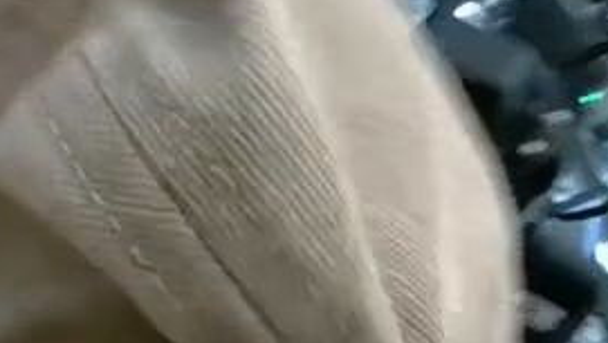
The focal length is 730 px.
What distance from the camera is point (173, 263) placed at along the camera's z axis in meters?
0.079

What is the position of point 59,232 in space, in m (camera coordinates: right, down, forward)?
(-0.028, 0.007, 0.085)

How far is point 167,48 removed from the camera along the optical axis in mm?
85

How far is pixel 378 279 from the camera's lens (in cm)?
8.4

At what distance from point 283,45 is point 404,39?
27 mm

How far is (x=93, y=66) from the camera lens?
0.085m

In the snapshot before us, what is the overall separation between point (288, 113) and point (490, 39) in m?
0.278

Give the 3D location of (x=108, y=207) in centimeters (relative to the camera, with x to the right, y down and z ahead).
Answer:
(-2.2, 0.4, 8.1)

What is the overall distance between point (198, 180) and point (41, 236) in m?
0.026

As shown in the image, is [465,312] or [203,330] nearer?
[203,330]

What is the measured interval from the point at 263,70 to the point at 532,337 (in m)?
0.252

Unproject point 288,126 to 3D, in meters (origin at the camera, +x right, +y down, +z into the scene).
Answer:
(-0.002, -0.005, 0.081)

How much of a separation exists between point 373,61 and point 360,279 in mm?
33

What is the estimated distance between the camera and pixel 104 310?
89 mm

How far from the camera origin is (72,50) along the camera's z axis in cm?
8.9

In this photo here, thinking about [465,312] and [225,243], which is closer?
[225,243]

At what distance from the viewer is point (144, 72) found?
0.272 ft

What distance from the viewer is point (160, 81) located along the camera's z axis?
8.2cm

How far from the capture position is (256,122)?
0.265 ft

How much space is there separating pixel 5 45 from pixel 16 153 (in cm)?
2.8
